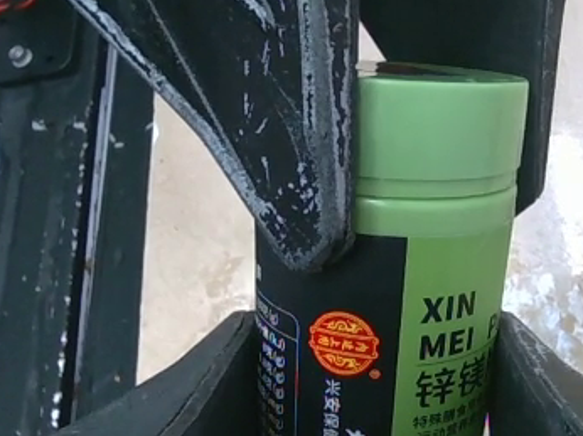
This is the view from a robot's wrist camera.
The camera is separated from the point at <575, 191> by 30.3 cm.
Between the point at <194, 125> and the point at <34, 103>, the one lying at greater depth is the point at <34, 103>.
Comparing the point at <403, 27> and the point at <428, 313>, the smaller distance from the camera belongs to the point at <428, 313>.
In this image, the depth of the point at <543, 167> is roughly 13.3 cm.
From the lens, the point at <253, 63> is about 9.9 cm away.
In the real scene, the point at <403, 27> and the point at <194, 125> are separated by 6.4 cm, point to point.
